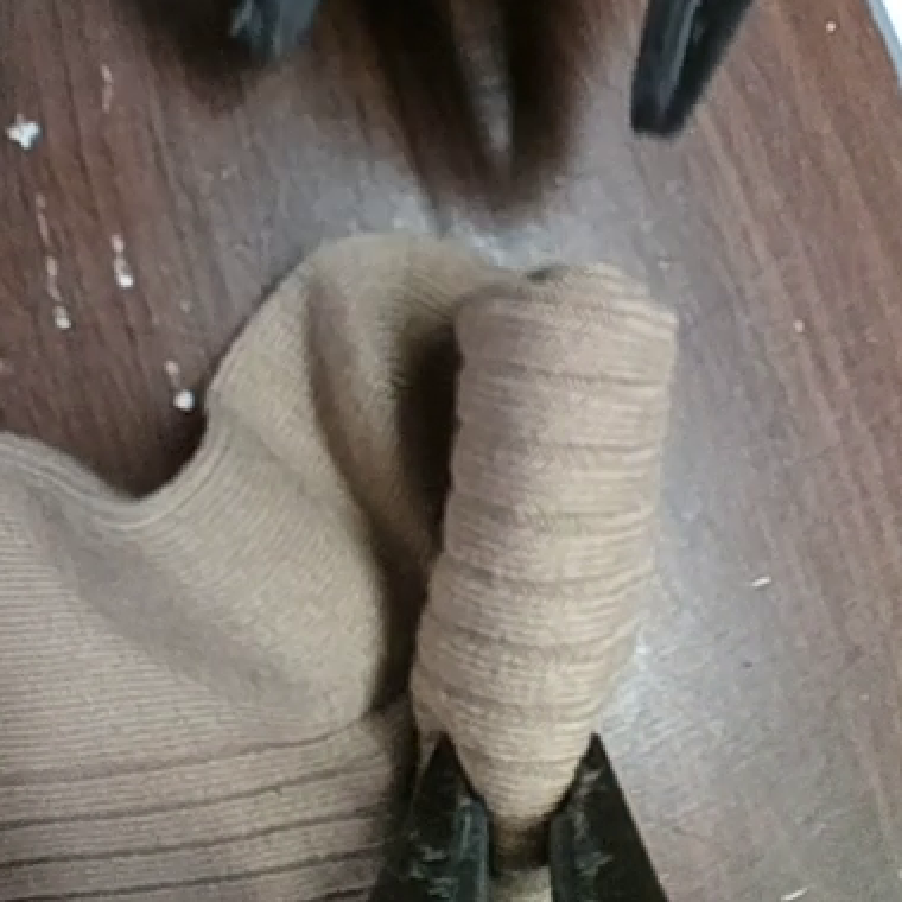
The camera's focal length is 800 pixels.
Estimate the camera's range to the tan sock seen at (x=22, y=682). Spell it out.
Seventy-eight millimetres.

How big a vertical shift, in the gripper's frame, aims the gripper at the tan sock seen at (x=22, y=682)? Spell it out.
Nineteen millimetres up.

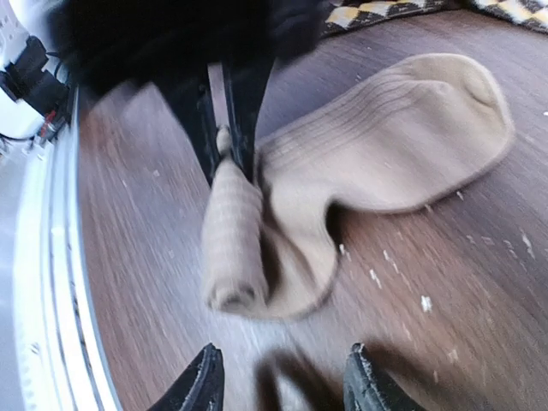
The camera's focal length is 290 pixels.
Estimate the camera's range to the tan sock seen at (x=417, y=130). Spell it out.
One hundred twenty-three millimetres.

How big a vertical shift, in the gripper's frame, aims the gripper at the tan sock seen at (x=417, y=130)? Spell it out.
Sixty-nine millimetres up.

